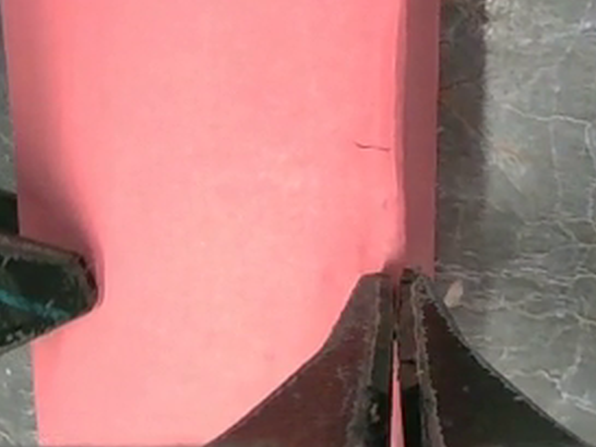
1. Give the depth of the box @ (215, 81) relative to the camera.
15.3 centimeters.
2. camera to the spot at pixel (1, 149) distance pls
22.0 centimeters.
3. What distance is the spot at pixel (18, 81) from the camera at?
17.1 centimeters.
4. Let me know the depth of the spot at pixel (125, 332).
17.5 centimeters.
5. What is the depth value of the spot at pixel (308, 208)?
15.2 centimeters.
